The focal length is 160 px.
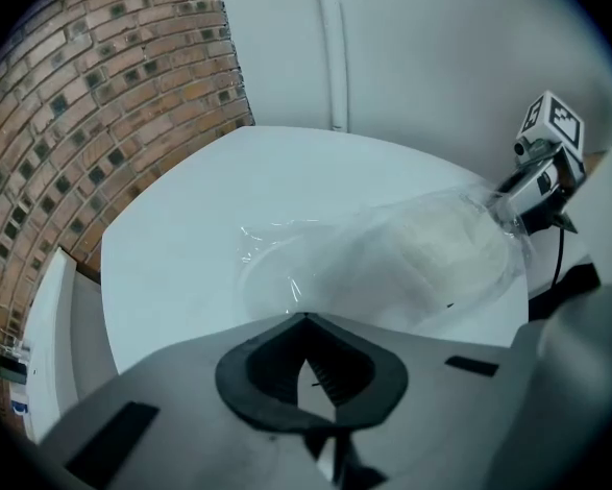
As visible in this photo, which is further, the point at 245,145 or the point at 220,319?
the point at 245,145

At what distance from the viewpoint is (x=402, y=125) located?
29.5 centimetres

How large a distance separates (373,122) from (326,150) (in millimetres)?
200

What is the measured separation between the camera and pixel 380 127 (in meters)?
0.33

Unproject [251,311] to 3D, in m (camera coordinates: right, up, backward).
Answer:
(-0.050, -0.062, -0.136)

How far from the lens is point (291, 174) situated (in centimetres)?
24.0

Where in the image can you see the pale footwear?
(438, 250)

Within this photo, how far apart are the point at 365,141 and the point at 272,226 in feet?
0.96

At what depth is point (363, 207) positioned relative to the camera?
0.585 ft

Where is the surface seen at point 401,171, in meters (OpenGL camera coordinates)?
(0.158, 0.120, -0.222)

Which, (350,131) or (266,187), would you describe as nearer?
(266,187)

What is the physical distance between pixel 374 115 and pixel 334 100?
113 millimetres

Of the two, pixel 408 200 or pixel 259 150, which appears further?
pixel 259 150

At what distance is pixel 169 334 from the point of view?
11.6 centimetres

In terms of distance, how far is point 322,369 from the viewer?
87 mm

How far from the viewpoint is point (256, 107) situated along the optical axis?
0.48 m

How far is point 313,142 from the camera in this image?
313 mm

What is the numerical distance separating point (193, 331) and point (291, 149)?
0.34m
